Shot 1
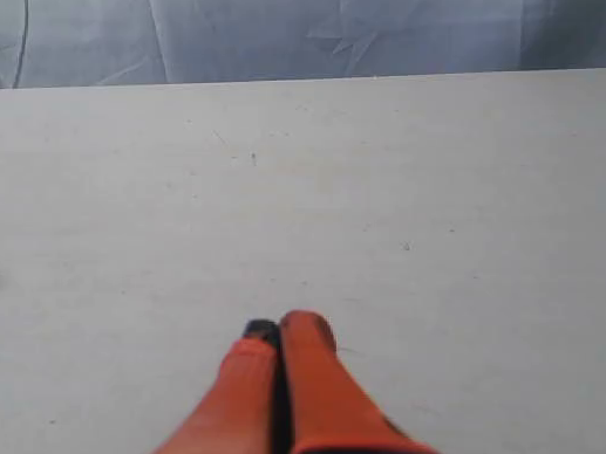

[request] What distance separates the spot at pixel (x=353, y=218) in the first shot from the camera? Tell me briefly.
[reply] About 45.1 centimeters from the camera.
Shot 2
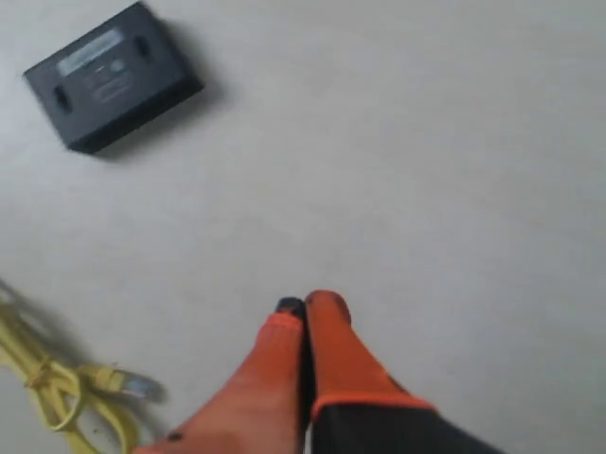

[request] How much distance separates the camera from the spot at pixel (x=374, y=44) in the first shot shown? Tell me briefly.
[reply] Looks like 76.3 centimeters.
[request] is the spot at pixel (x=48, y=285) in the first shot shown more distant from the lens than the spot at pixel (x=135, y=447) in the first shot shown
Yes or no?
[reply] Yes.
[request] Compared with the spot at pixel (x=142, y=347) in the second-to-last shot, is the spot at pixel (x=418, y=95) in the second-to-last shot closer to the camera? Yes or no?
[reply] No.
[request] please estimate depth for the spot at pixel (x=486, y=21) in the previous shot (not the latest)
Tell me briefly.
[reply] 73.3 centimeters from the camera.
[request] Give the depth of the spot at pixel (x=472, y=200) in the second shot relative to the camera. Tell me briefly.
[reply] Close to 25.8 centimeters.
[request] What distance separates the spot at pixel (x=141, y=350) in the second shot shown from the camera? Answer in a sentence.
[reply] I'd estimate 27.0 centimeters.
